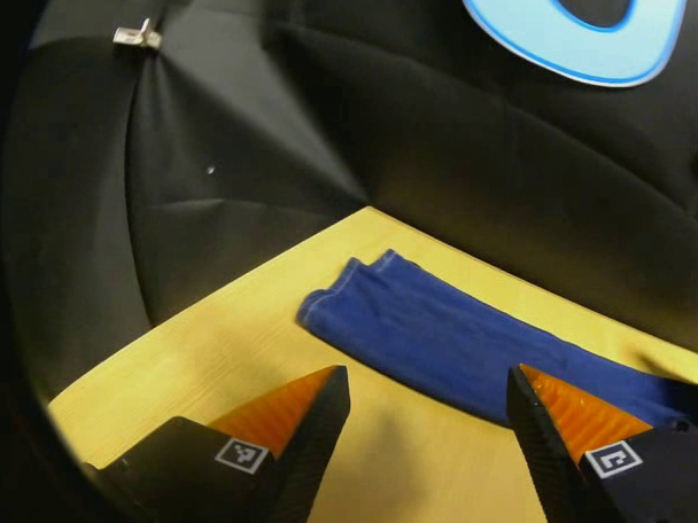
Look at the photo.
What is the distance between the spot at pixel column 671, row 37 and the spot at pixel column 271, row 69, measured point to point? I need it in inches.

22.5 inches

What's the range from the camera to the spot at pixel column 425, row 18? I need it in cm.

35.6 centimeters

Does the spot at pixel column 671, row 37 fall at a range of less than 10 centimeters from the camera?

nope

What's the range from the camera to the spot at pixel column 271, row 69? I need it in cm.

49.7 centimeters

